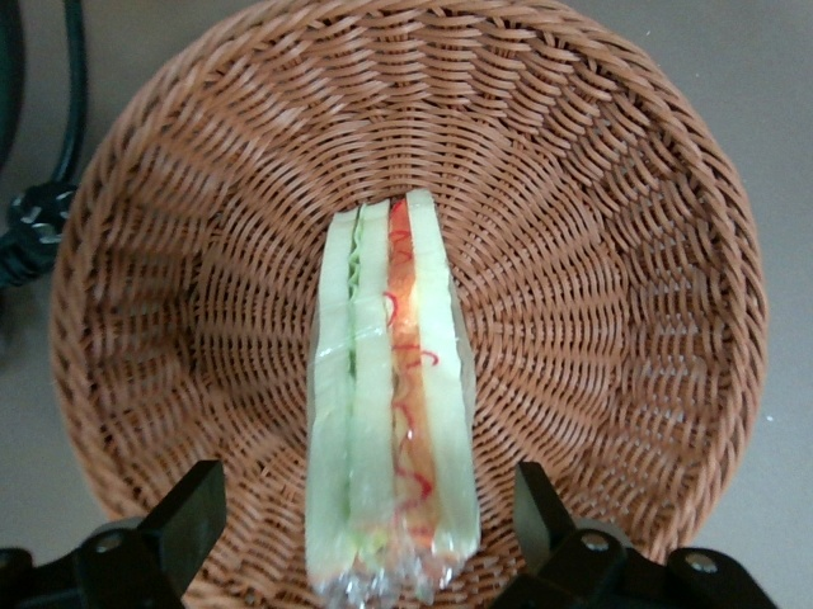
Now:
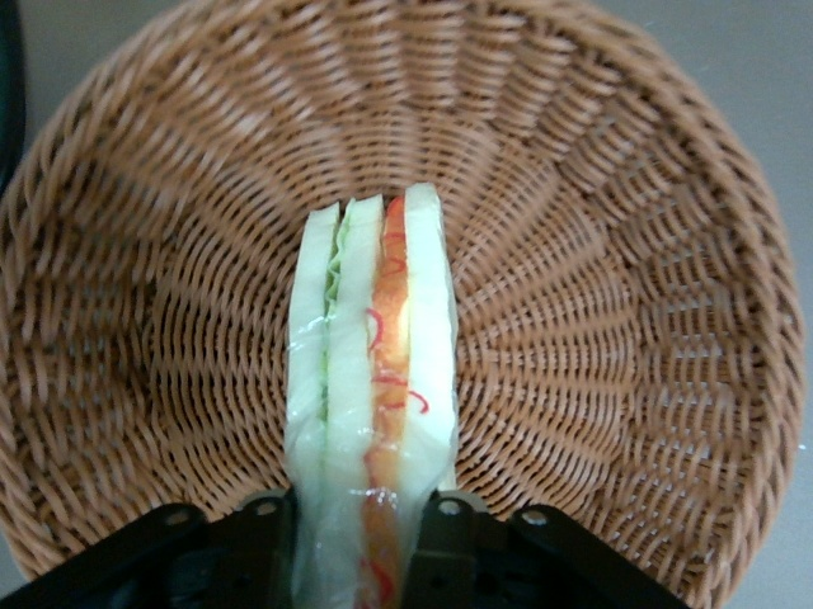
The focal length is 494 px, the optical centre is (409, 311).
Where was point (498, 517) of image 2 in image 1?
[497, 470]
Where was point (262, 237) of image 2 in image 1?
[297, 218]
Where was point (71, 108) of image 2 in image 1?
[141, 101]
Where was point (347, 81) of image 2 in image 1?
[376, 81]
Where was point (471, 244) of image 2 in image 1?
[482, 228]
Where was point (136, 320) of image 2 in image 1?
[184, 288]
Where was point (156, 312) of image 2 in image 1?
[202, 282]
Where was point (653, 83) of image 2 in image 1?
[645, 92]
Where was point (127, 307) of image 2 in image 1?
[177, 276]
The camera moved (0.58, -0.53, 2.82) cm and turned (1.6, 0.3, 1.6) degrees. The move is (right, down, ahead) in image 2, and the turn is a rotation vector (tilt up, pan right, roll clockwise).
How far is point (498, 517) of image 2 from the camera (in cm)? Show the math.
Match in image 1: (497, 470)
Lens distortion: small
With the camera's turn undone = (497, 470) rotated by (-1.6, -0.3, -1.6) degrees = (500, 483)
Parallax in y = 483 − 517 = -34 px
Pixels from centre = 483 − 311 = 172 px
Depth = (focal length × move down − pixels from centre × move ahead) ÷ parallax = (494 × (-0.53) − 172 × 2.82) ÷ (-34) = (-261.82 − 485.04) ÷ (-34) = -746.86 ÷ (-34) = 22.0 cm
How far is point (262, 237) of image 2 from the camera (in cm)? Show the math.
Match in image 1: (297, 218)
Lens distortion: small
With the camera's turn undone = (297, 218) rotated by (-1.6, -0.3, -1.6) degrees = (292, 235)
Parallax in x = 292 − 262 = 30 px
Pixels from centre = 292 − 409 = -117 px
Depth = (focal length × move right − pixels from centre × move ahead) ÷ parallax = (494 × 0.58 − (-117) × 2.82) ÷ 30 = (286.52 − (-329.94)) ÷ 30 = 616.46 ÷ 30 = 20.5 cm
